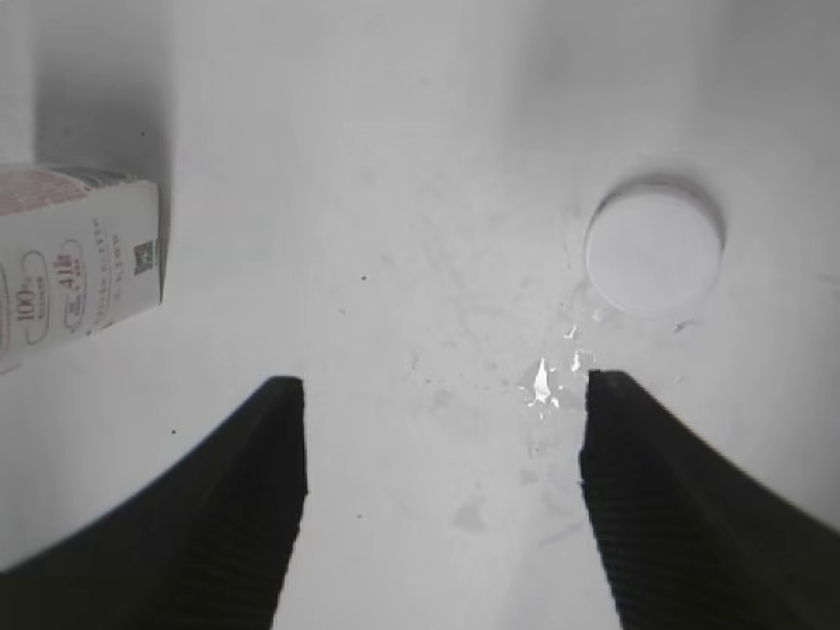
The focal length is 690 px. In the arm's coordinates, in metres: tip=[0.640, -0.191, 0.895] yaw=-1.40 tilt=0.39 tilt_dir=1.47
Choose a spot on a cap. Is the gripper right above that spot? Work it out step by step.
Cap: pixel (652, 247)
Going straight down, the gripper lands at: (566, 254)
Offset right in the picture ≈ 0.026 m
Offset up in the picture ≈ 0.006 m
Picture right, in the arm's axes = (cos(yaw), sin(yaw)) = (cos(-1.40), sin(-1.40)) = (0.170, -0.985)
Picture up, in the arm's axes = (-sin(yaw), cos(yaw)) = (0.985, 0.170)
Move = offset right * picture right + offset up * picture up = 0.026 * (0.170, -0.985) + 0.006 * (0.985, 0.170) = (0.010, -0.025) m
New position = tip + move = (0.640, -0.191) + (0.010, -0.025) = (0.650, -0.216) m
Distance to move = sqrt(0.010^2 + (-0.025)^2) = 0.027 m
Lined up (within 0.02 m)? 0.027 >= 0.02, so no
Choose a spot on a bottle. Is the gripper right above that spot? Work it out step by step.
Bottle: pixel (70, 258)
Going straight down, the gripper lands at: (566, 254)
Offset right in the picture ≈ -0.147 m
Offset up in the picture ≈ -0.002 m
Picture right, in the arm's axes = (cos(yaw), sin(yaw)) = (cos(-1.40), sin(-1.40)) = (0.170, -0.985)
Picture up, in the arm's axes = (-sin(yaw), cos(yaw)) = (0.985, 0.170)
Move = offset right * picture right + offset up * picture up = -0.147 * (0.170, -0.985) + (-0.002) * (0.985, 0.170) = (-0.027, 0.144) m
New position = tip + move = (0.640, -0.191) + (-0.027, 0.144) = (0.613, -0.047) m
Distance to move = sqrt((-0.027)^2 + 0.144^2) = 0.147 m
Lined up (within 0.02 m)? 0.147 >= 0.02, so no
